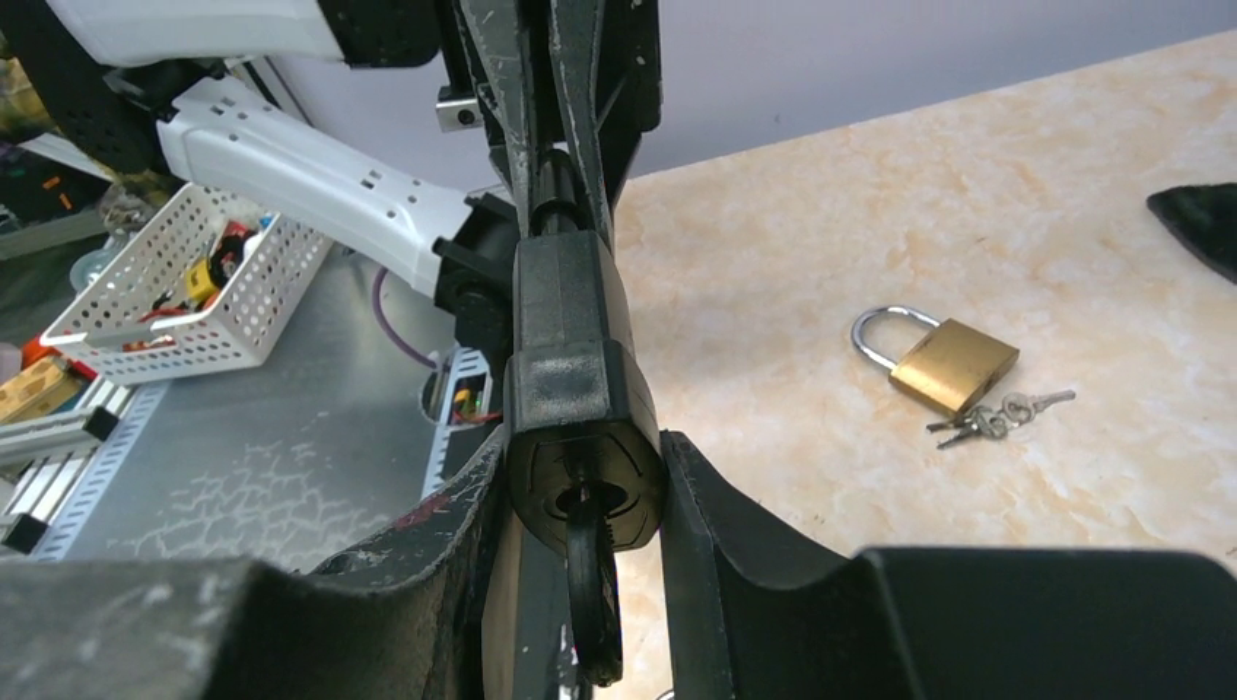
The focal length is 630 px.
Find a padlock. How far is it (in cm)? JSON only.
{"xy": [960, 360], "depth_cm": 40.8}
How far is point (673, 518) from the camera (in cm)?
12.1
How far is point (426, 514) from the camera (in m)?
0.093
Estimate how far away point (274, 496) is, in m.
0.512
